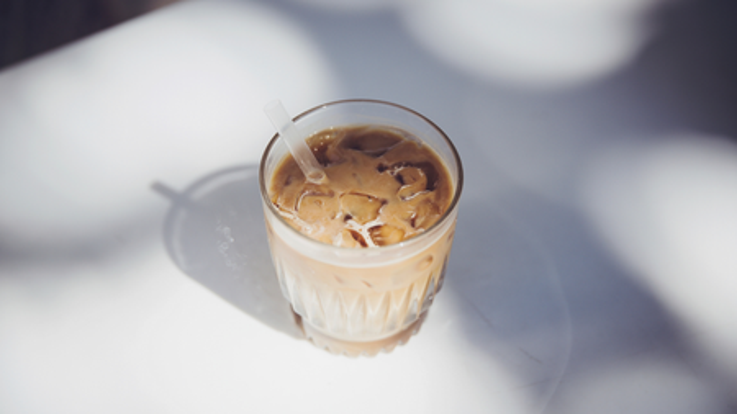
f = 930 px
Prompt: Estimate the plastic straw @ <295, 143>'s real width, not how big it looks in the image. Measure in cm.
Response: 0.8 centimetres

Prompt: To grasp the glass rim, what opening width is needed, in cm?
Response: 8.4 centimetres

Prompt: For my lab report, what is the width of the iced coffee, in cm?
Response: 8.0 centimetres

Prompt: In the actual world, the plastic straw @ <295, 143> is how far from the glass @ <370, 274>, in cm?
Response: 6.8 centimetres

